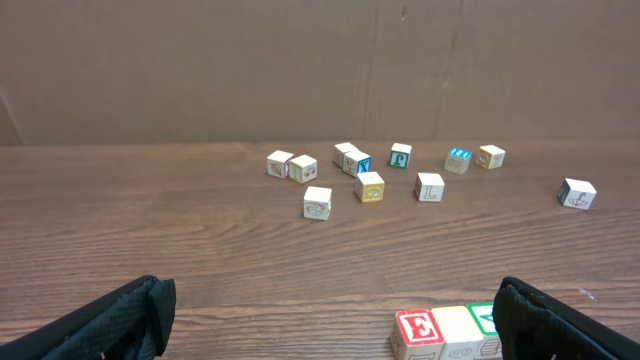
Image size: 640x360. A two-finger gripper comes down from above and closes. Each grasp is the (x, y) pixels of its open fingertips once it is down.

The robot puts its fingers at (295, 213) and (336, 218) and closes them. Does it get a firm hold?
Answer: Yes

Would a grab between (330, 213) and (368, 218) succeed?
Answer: No

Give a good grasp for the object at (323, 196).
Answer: [[297, 207], [338, 213]]

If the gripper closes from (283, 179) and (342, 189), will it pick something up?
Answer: No

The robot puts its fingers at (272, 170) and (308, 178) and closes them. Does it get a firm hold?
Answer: No

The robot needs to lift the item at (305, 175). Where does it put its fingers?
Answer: [[264, 170], [320, 176]]

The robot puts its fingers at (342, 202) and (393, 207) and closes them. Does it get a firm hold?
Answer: No

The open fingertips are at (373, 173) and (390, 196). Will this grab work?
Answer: No

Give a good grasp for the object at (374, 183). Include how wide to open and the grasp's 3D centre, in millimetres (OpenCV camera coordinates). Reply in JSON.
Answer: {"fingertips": [[349, 194], [385, 191]], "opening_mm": 52, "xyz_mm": [65, 17, 451]}

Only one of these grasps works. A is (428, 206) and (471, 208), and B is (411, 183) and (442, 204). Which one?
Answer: B

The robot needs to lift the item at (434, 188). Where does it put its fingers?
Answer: [[407, 192], [447, 194]]

